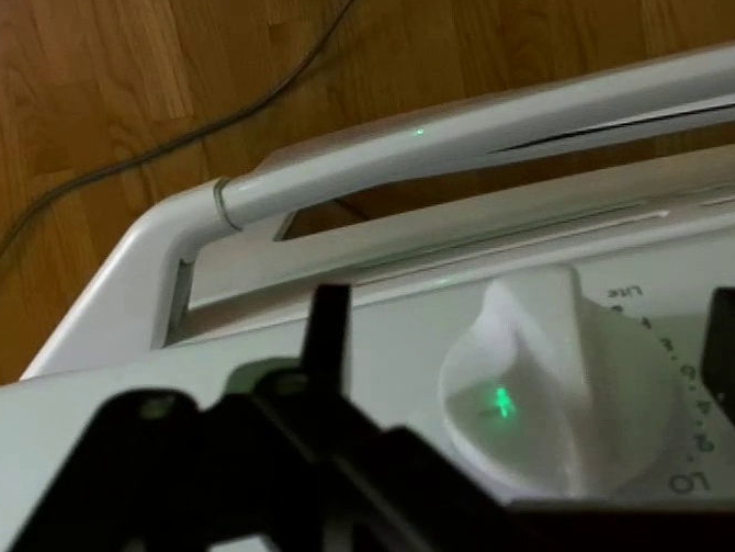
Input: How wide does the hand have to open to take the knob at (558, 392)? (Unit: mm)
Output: 46 mm
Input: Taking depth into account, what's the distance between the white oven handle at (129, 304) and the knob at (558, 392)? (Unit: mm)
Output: 162 mm
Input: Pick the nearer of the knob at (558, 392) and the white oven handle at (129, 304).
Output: The knob
